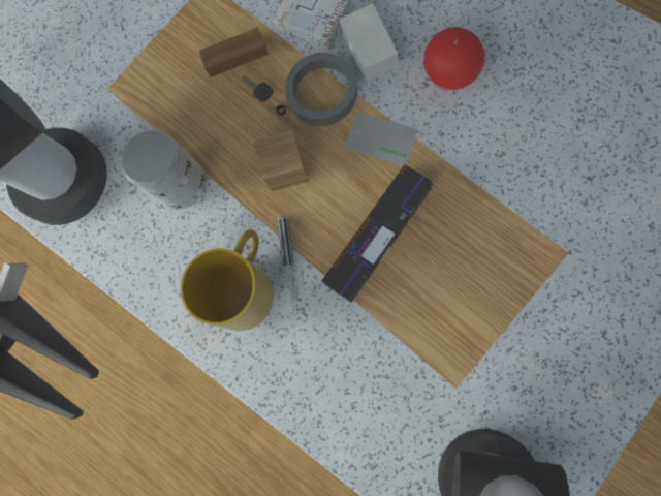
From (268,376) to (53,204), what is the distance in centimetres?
37.5

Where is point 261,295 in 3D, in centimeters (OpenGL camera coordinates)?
(-8.3, -5.7, -72.6)

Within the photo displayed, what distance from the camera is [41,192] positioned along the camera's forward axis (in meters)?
0.793

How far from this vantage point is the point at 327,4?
2.737ft

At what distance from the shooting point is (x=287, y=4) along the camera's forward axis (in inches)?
33.17

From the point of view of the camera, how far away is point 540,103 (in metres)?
0.794

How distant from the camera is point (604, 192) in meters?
0.760

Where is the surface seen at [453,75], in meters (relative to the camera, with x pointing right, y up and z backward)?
(0.155, 0.216, -0.759)

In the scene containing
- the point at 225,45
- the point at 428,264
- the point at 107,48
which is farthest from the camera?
the point at 107,48

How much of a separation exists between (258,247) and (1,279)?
1.268 ft

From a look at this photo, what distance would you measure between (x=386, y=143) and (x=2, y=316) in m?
0.522

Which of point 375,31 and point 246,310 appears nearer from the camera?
point 246,310

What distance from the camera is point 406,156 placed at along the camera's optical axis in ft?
2.632

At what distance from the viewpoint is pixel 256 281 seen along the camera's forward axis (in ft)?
2.305

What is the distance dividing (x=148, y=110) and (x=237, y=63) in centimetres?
14.5

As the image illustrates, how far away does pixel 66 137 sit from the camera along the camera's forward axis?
837 millimetres

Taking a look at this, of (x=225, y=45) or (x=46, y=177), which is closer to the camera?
(x=46, y=177)

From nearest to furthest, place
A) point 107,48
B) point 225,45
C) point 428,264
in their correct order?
point 428,264
point 225,45
point 107,48

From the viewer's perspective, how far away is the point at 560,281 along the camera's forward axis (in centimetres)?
74.5

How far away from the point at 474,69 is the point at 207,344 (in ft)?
1.609

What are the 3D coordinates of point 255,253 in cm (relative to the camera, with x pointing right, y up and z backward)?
(-9.6, -0.7, -77.7)

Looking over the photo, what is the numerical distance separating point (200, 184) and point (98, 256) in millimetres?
176
